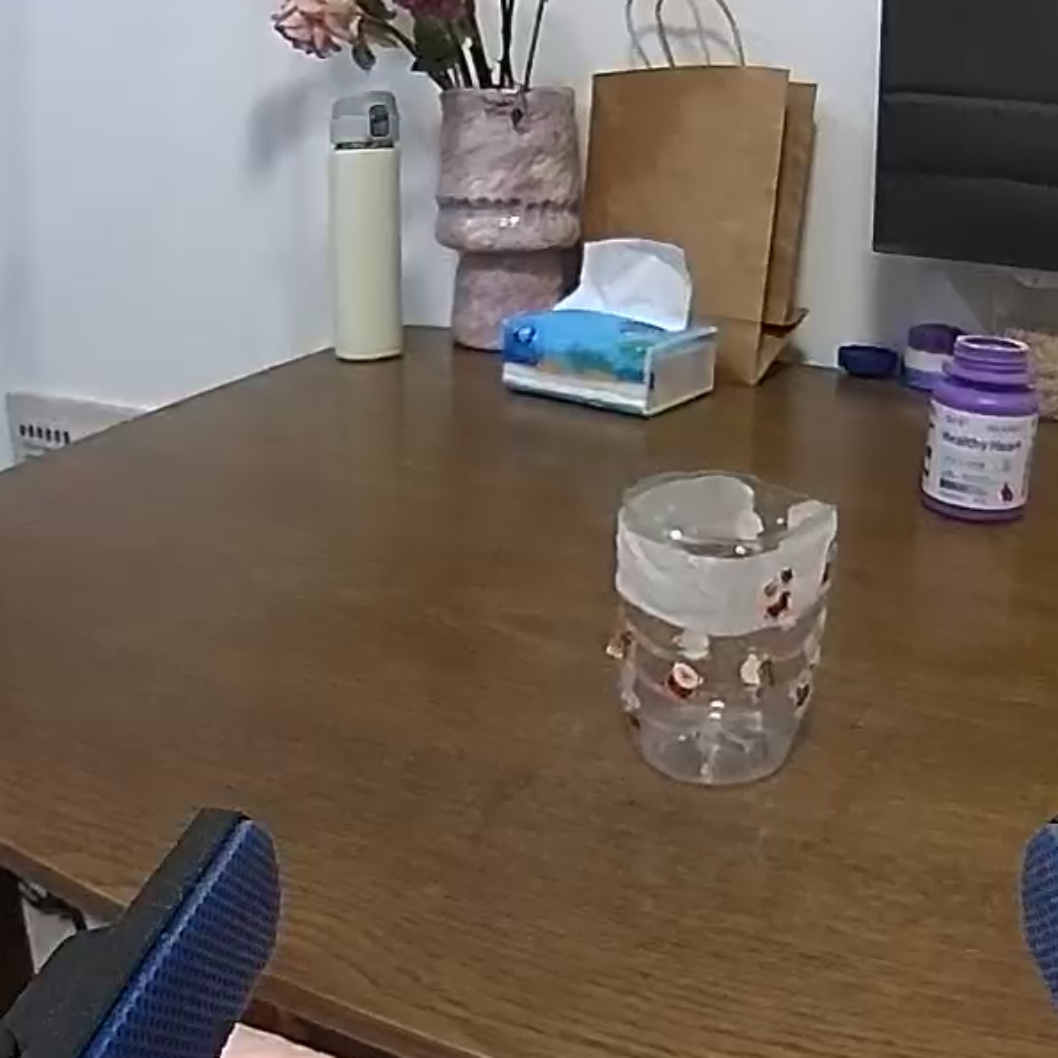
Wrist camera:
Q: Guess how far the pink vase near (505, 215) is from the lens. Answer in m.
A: about 0.907 m
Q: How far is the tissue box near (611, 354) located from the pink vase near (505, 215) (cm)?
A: about 22.6 cm
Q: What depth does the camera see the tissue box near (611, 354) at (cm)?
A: about 76.4 cm
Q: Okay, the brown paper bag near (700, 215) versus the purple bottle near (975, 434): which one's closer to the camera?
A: the purple bottle
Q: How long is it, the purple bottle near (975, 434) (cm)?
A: about 10.4 cm
